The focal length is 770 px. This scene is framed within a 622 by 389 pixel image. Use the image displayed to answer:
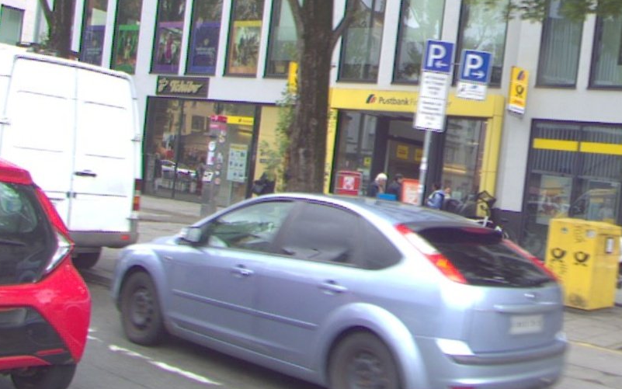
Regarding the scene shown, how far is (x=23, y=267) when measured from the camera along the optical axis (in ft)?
14.8

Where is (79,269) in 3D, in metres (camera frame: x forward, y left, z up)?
(4.75, 1.27, -0.42)

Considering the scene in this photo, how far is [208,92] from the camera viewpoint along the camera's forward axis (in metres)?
27.7

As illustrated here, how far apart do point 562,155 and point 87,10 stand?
70.4 feet

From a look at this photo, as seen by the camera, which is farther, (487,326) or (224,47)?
(224,47)

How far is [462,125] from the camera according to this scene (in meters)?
22.6

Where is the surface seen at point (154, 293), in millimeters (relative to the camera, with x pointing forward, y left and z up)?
(6853, 1264, -805)

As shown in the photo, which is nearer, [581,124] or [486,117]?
[581,124]

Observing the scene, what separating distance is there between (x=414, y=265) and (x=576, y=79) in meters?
15.1

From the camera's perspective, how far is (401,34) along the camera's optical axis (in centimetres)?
2279

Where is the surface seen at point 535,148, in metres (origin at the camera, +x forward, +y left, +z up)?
(19.23, -5.77, 1.16)

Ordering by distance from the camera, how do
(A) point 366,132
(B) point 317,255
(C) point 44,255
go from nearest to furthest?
(C) point 44,255 < (B) point 317,255 < (A) point 366,132

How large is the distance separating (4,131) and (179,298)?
3.85 meters

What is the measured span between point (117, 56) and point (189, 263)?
2703cm

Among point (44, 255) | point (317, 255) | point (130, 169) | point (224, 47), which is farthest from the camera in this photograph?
point (224, 47)

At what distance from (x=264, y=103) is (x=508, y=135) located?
9078mm

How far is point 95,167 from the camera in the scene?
1003cm

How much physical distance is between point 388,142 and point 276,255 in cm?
1970

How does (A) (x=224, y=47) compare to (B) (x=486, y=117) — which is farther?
(A) (x=224, y=47)

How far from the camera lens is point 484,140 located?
22820 mm

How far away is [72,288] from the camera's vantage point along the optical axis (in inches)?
187

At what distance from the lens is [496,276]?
540 centimetres

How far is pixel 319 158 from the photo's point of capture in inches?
530
